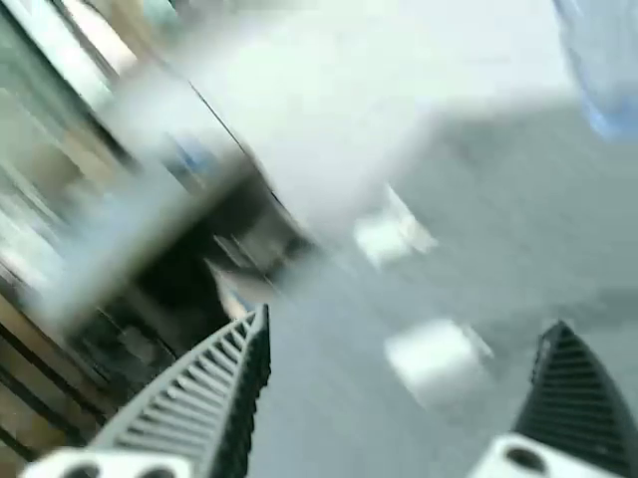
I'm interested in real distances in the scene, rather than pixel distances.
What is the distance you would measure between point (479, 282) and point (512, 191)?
107mm

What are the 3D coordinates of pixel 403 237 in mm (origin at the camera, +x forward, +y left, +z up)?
(432, -83, 2)

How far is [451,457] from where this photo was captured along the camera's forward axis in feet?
0.829

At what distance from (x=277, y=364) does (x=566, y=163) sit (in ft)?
0.994

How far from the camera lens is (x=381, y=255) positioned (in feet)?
1.408

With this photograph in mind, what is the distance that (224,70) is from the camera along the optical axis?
2.991 ft

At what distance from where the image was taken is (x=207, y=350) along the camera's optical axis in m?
0.105

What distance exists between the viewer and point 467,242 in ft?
1.241

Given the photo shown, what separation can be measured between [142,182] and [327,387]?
1053 mm

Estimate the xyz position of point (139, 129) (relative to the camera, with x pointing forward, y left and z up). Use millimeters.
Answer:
(1278, 505, 312)

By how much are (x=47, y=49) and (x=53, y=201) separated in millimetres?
565

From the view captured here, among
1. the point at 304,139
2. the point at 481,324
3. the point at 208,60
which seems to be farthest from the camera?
the point at 208,60

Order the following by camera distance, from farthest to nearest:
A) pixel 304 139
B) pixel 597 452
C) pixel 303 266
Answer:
pixel 304 139, pixel 303 266, pixel 597 452

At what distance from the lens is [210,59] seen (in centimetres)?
93.0

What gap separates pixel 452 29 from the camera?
0.519 meters

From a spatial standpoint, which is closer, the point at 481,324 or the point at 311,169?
the point at 481,324

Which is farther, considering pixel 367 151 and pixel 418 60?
pixel 367 151

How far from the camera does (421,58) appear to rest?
1.876 feet

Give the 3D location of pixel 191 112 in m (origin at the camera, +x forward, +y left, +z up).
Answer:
(1.108, 0.308, 0.314)

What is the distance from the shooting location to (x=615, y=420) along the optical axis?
0.264ft

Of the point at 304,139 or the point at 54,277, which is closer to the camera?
the point at 304,139

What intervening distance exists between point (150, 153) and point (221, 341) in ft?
4.122
